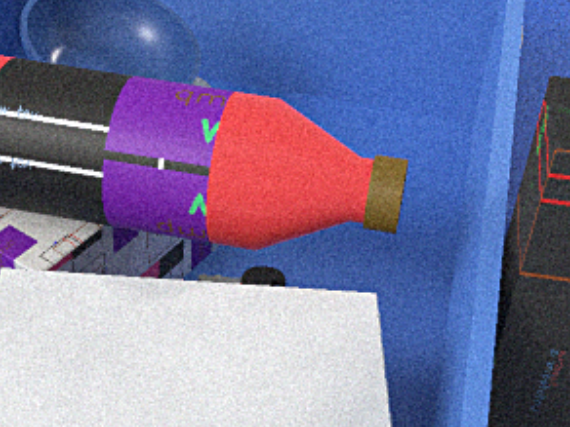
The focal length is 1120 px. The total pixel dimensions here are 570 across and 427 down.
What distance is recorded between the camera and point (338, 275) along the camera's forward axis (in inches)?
22.25

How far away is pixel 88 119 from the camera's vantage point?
0.432m

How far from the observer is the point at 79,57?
542mm

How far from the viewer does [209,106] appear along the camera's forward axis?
0.434 metres

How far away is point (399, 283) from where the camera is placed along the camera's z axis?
0.564m

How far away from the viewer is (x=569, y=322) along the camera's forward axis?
0.409 m

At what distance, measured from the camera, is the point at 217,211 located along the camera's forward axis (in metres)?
0.429

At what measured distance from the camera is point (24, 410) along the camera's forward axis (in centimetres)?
36.3

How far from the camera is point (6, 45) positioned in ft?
2.231
